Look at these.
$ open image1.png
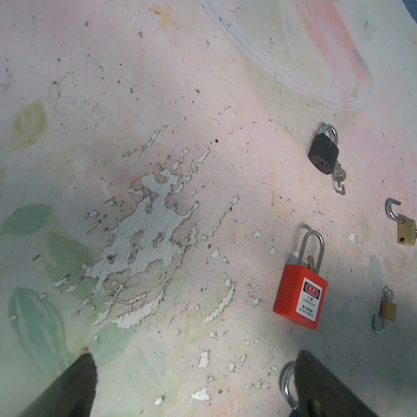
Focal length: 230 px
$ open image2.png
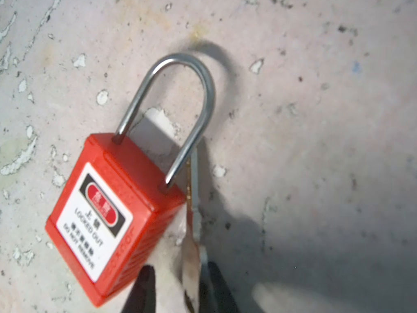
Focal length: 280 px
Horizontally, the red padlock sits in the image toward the left.
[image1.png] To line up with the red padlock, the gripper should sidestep right.
